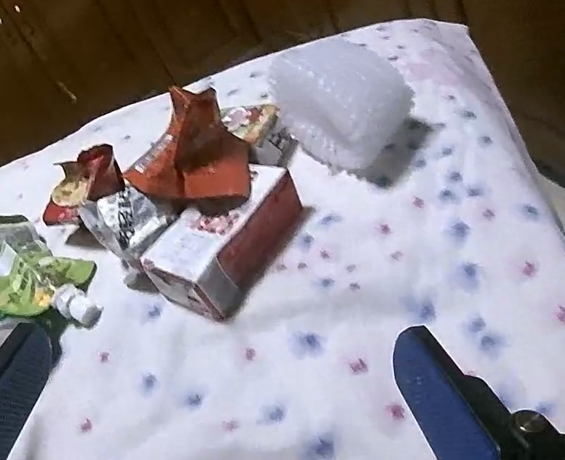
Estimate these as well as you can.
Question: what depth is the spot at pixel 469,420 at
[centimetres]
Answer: 7.9 cm

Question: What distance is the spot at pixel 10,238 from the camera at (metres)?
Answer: 0.297 m

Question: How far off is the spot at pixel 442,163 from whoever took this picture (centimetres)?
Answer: 23.8 cm

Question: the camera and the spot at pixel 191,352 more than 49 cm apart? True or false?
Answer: false

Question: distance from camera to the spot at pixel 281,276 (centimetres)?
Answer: 22.9 cm

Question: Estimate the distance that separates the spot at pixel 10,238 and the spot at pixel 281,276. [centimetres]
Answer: 21.7 cm

